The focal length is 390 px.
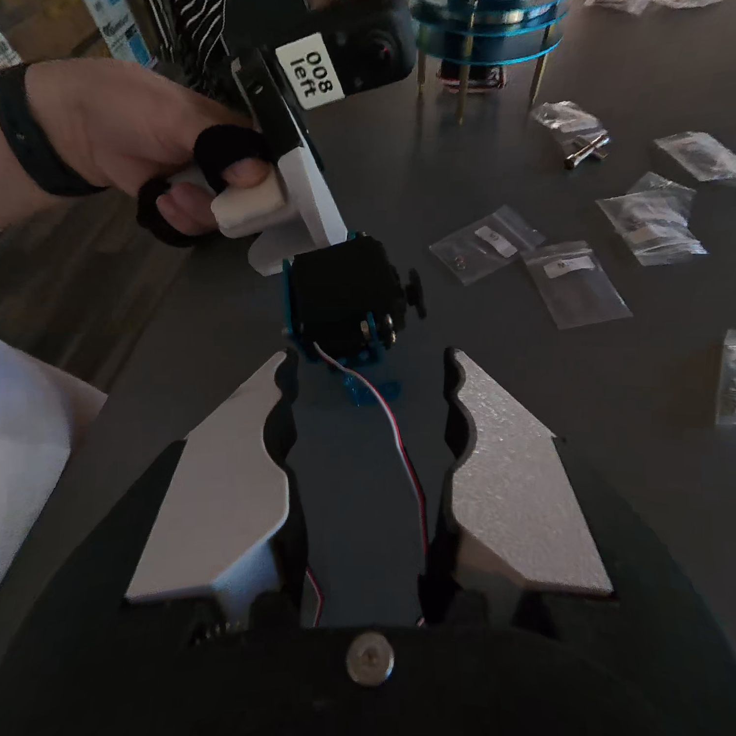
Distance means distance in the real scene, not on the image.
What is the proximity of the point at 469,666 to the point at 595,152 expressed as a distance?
1.146ft

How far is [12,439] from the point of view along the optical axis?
0.547ft

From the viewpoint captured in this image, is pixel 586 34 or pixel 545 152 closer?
pixel 545 152

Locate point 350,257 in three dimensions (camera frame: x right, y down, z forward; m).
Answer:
(-0.007, -0.044, 0.164)

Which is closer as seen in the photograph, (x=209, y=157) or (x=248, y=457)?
(x=248, y=457)

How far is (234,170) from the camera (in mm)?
201

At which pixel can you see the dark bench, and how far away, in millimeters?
(660, 444), 175 millimeters

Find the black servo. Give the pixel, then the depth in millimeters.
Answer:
[344,307], 153 millimeters

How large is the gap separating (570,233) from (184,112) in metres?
0.232

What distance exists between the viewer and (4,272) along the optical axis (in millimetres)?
1853

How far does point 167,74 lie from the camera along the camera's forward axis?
2.927 meters

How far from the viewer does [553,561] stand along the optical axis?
0.208 ft

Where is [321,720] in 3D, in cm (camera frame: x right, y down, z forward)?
(-0.5, 4.0, 4.3)

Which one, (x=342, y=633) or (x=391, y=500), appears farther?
(x=391, y=500)

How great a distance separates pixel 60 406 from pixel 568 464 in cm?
22.5

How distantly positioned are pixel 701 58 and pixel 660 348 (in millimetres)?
354

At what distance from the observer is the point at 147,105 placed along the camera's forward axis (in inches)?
8.20

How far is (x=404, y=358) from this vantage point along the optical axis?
21.1 centimetres

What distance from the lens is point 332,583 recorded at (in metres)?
0.154
